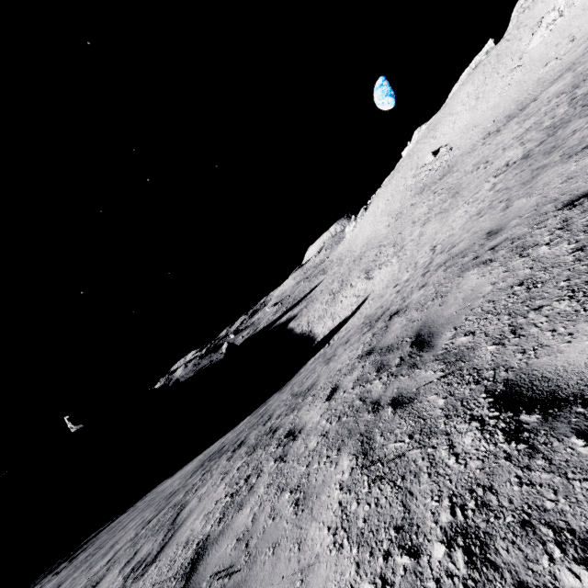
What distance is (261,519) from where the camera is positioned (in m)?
3.21

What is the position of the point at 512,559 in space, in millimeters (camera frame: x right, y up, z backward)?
(944, -1146, -1271)

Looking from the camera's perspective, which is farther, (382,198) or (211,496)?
(382,198)

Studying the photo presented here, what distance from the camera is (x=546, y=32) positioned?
127 ft

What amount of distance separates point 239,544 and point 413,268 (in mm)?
16730

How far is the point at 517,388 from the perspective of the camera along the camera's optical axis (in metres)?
2.09

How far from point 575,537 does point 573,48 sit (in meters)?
50.1

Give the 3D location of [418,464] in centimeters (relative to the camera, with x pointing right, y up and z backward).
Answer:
(91, -125, -216)

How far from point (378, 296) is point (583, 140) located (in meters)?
16.6

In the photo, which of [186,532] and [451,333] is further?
[186,532]

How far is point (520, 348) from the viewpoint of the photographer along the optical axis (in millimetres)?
2436

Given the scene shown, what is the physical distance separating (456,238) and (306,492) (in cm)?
1168

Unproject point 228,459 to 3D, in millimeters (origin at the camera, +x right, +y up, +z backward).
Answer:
(-1733, -4376, -7758)

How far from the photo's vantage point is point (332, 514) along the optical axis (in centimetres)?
240

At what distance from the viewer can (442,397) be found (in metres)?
2.67

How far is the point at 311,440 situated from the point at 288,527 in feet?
4.46

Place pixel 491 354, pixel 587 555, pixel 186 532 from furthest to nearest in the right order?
pixel 186 532 → pixel 491 354 → pixel 587 555

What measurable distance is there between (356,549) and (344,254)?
7783cm

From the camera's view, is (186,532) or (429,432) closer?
(429,432)

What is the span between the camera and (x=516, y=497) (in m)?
1.46

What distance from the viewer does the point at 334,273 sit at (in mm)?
70688

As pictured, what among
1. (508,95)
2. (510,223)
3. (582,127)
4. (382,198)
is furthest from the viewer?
(382,198)

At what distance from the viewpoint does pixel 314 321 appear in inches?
1778
